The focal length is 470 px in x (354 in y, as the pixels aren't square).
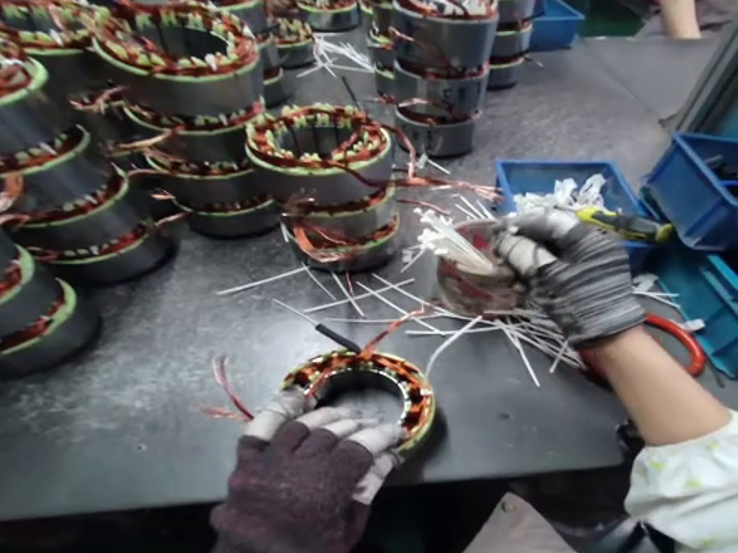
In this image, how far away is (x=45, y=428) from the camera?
0.395 meters

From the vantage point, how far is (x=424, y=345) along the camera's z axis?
1.437 feet

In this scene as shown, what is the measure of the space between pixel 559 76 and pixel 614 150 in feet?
1.034

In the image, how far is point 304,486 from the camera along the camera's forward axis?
24.6 cm

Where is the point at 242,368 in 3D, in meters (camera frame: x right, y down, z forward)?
(-0.110, 0.112, 0.431)

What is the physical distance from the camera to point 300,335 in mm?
452

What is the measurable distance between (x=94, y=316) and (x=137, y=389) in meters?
0.118

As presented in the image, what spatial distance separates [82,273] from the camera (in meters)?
0.511

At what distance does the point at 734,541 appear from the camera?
22.6cm

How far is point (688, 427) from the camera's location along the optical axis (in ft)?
0.886

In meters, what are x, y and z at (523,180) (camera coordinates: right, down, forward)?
(0.196, -0.156, 0.596)

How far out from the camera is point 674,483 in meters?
0.255

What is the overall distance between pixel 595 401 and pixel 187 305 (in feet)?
1.316

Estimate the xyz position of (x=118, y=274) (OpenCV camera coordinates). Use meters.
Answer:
(-0.245, 0.003, 0.518)

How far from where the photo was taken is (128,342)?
462mm
